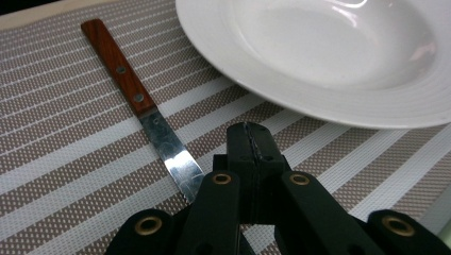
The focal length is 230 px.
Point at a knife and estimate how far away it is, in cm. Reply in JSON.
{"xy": [186, 173], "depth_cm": 12.3}
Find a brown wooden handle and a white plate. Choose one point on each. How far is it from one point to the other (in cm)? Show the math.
Brown wooden handle: pixel (95, 29), depth ~ 17.2 cm
White plate: pixel (344, 60), depth ~ 17.2 cm
Gap in the image plane ~ 18.8 cm
Depth gap = 17.2 - 17.2 = 0.0 cm
Straight-line distance = sqrt(gap in the image plane**2 + depth gap**2) = sqrt(18.8**2 + 0.0**2) = 18.8 cm
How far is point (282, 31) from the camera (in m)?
0.18
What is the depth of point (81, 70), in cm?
15.9
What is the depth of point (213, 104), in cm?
15.0
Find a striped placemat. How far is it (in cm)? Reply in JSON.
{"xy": [83, 176], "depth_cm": 12.1}
